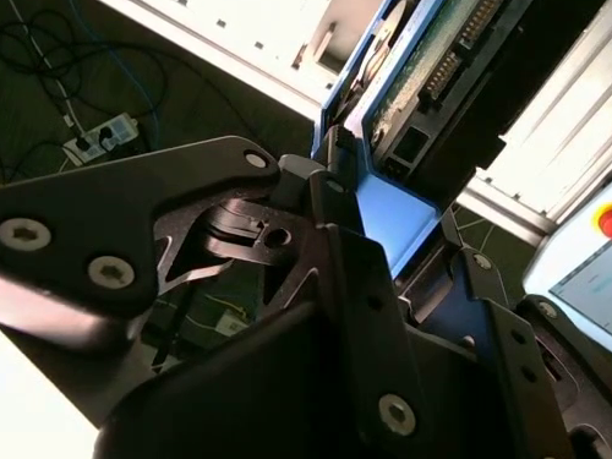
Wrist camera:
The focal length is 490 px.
**camera to the spot at (306,211) distance pls
In mm, please.**
112 millimeters.

**camera to the spot at (589,164) distance pls
In mm, please.**
494 millimeters.

**camera to the spot at (27,121) distance pls
In mm, please.**
1433 millimeters.

